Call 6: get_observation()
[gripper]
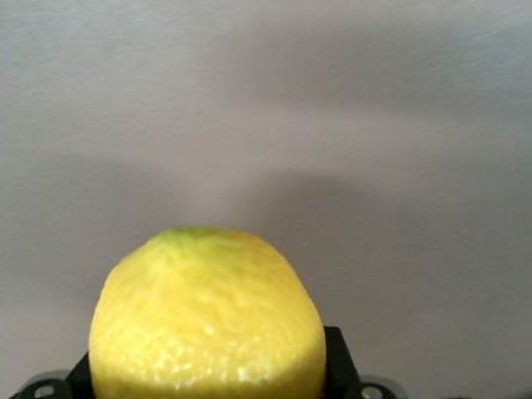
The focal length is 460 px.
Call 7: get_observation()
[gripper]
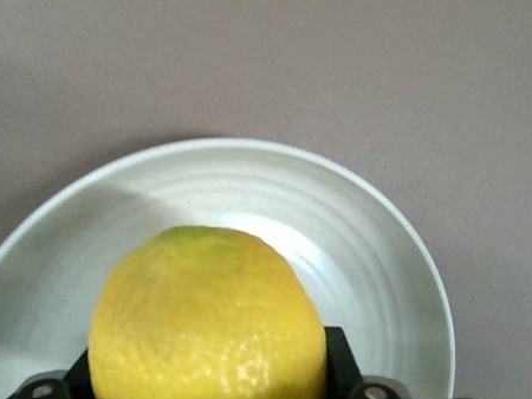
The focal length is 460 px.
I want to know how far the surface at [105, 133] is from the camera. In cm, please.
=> 17.4cm.
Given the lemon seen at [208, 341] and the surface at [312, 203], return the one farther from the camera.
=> The surface at [312, 203].
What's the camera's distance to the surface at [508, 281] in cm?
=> 23.1cm.
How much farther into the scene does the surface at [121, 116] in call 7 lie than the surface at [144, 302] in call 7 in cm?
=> 7.0cm.
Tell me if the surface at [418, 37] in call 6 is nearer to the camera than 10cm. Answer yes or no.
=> No.
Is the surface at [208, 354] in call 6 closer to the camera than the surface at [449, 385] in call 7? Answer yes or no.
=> Yes.
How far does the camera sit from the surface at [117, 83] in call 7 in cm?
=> 17.3cm.
